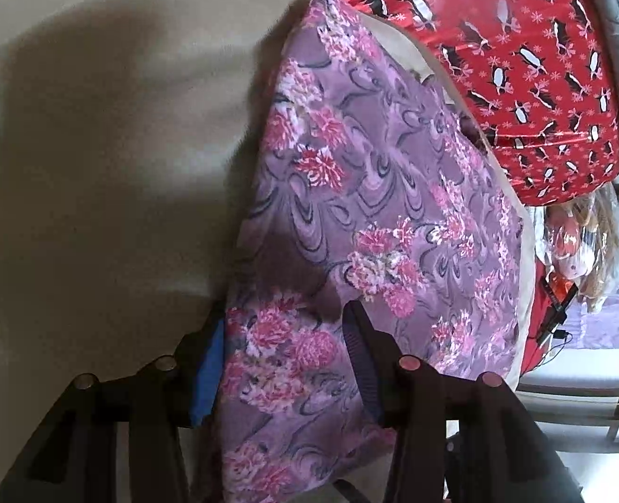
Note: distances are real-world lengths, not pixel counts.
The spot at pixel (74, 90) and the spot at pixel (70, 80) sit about 6 millimeters from each other.
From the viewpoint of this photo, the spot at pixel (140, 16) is 80 millimeters away.
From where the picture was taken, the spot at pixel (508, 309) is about 275 millimeters away.
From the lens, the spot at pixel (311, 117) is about 118 millimeters away.
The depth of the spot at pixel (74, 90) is 69 millimeters.
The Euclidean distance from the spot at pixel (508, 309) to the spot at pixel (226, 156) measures 331 millimeters.
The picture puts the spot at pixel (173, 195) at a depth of 96 millimeters.
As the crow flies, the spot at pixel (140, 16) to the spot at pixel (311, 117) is 96 millimeters.
